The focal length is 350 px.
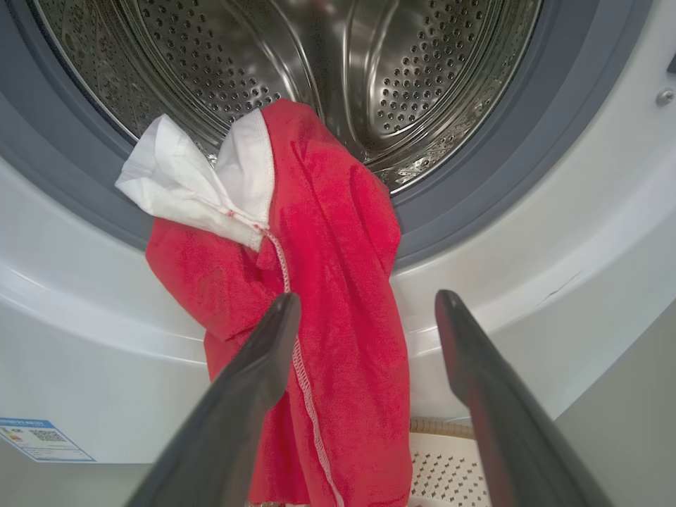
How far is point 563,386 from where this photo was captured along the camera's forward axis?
0.968ft

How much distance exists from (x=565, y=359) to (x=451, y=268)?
0.133m

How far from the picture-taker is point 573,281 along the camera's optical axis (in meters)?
0.232

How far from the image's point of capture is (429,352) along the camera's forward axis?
0.283 m

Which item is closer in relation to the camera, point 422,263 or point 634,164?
point 634,164

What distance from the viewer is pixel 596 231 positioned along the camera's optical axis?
211 millimetres

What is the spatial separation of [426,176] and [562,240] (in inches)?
4.35

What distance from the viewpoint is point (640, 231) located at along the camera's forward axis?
0.664 feet

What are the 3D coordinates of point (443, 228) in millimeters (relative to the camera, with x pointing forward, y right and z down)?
(243, 76, -18)

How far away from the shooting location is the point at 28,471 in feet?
1.266

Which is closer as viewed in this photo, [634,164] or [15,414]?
[634,164]

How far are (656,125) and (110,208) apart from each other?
1.137 ft

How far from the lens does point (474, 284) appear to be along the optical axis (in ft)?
0.843

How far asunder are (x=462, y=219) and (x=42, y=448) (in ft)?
1.595

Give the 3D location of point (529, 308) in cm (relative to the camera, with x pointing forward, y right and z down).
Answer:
(25.2, 14.7, 4.3)

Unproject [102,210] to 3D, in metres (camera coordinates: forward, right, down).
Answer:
(0.254, -0.166, -0.030)

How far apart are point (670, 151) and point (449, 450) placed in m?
0.337

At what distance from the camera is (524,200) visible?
8.47 inches

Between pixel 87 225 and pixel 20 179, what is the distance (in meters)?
0.046

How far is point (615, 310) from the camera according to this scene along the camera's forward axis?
231mm
